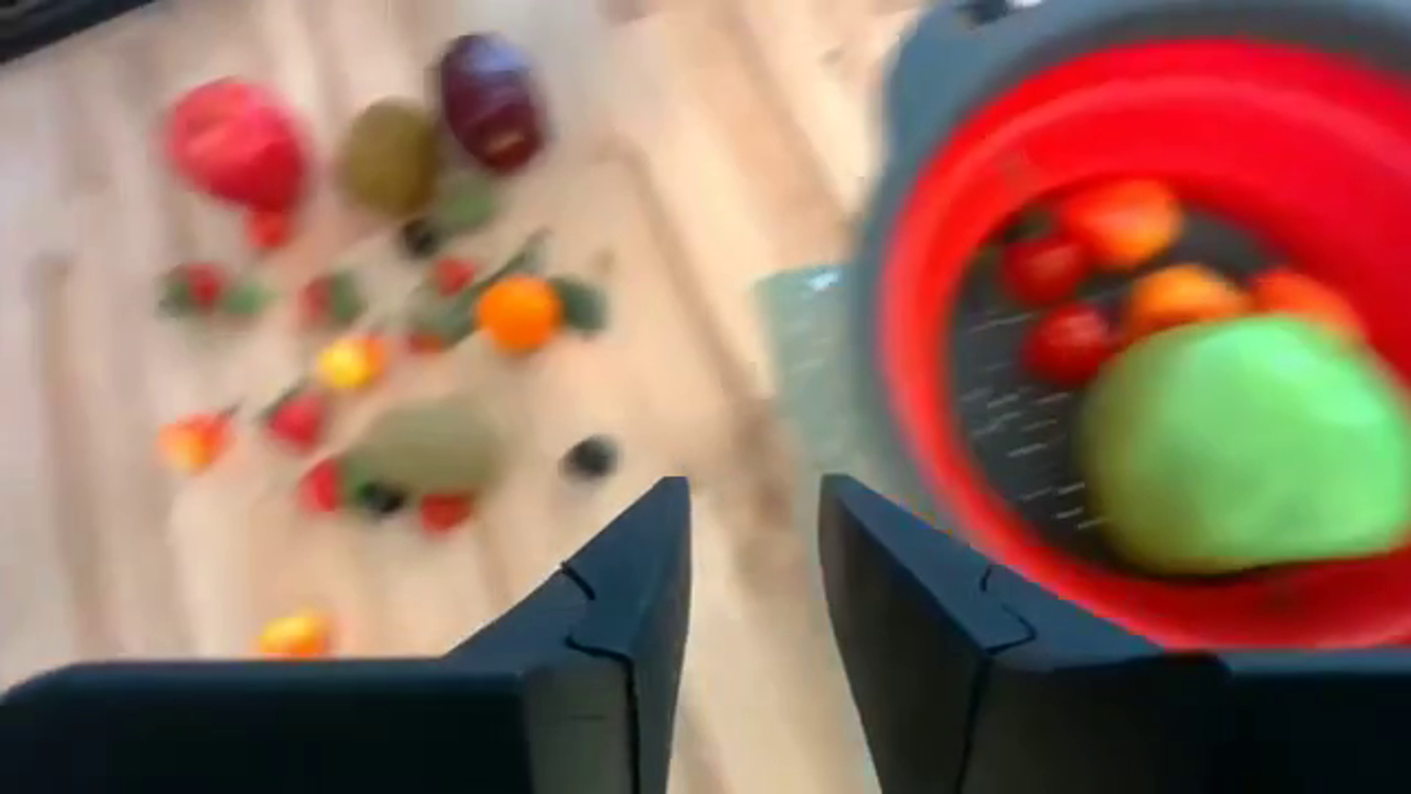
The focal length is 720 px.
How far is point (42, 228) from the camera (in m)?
0.51
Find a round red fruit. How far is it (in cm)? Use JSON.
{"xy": [1070, 345], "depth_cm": 23.4}
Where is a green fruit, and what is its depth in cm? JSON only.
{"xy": [1246, 426], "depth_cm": 17.5}
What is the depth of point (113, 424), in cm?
45.8
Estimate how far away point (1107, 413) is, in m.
0.20
